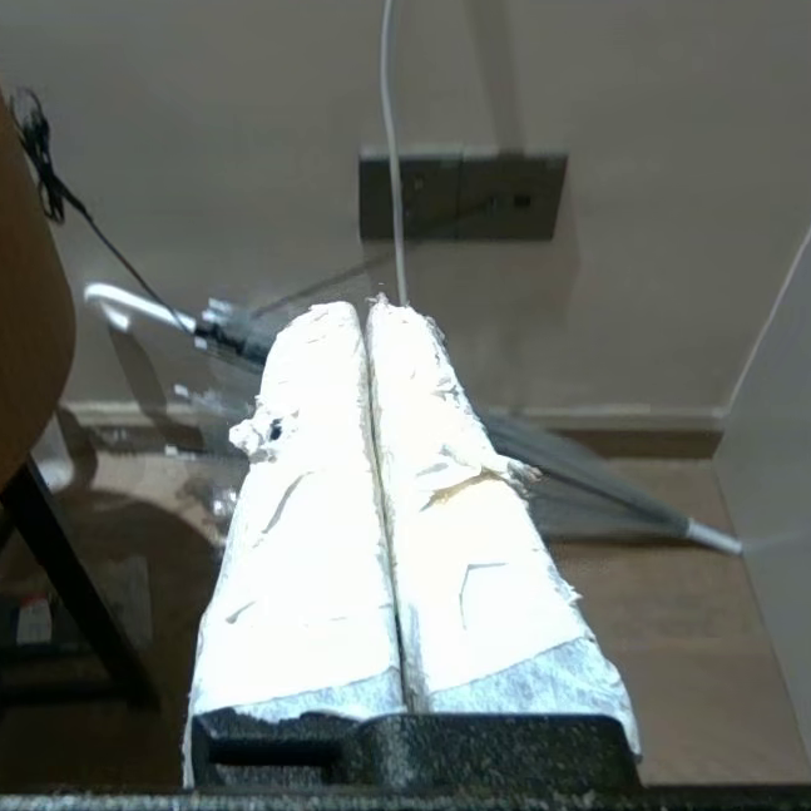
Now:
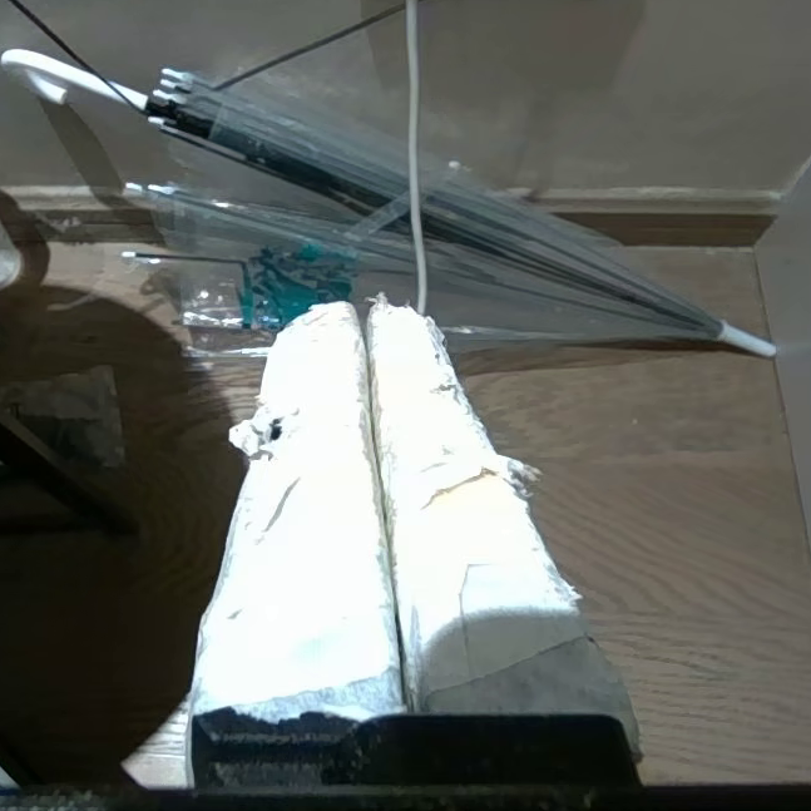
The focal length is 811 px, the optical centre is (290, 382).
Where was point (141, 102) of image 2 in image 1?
[191, 325]
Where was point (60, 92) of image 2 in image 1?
[127, 321]
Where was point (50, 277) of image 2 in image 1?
[97, 483]
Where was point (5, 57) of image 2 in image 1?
[89, 290]
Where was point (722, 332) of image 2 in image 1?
[689, 528]
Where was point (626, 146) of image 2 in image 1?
[585, 369]
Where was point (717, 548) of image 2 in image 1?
[710, 729]
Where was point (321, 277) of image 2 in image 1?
hidden
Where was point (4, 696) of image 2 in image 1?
out of view
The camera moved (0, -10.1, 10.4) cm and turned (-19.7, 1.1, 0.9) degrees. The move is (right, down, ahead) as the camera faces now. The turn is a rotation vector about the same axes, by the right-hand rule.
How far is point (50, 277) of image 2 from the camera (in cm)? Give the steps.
In image 1: (97, 483)
Lens distortion: small
With the camera's turn undone = (97, 483) rotated by (19.7, -1.1, -0.9) degrees = (76, 204)
Shift in y = 204 - 277 = -73 px
Pixels from centre = 204 - 382 = -178 px
Depth = (focal length × move down - pixels from centre × move ahead) / shift = (811 × (-10.1) - (-178) × 10.4) / (-73) = (-8191.1 - (-1851.2)) / (-73) = -6339.9 / (-73) = 86.8 cm
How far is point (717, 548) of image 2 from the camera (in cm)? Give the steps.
In image 1: (710, 729)
Lens distortion: small
With the camera's turn undone = (710, 729) rotated by (19.7, -1.1, -0.9) degrees = (662, 424)
Shift in y = 424 - 548 = -124 px
Pixels from centre = 424 - 382 = 42 px
Depth = (focal length × move down - pixels from centre × move ahead) / shift = (811 × (-10.1) - 42 × 10.4) / (-124) = (-8191.1 - 436.8) / (-124) = -8627.9 / (-124) = 69.6 cm
